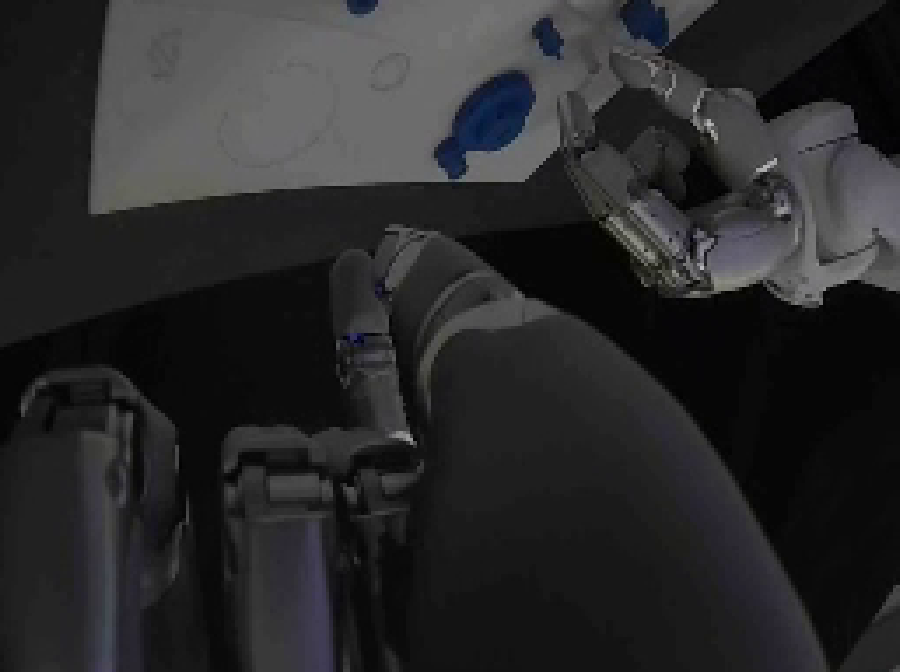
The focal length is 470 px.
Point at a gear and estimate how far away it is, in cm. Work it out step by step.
Pixel: (492, 120)
Endpoints: (439, 157), (532, 87)
Size in pixels = sqrt((532 - 439)**2 + (157 - 87)**2) = 116 px
Real size ~ 7.5 cm
Depth = focal length * real size / size in pixels = 470 * 7.5 / 116 = 30.4 cm
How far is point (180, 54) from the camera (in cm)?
14.7
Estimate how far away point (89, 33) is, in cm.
11.8
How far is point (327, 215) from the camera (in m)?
0.34
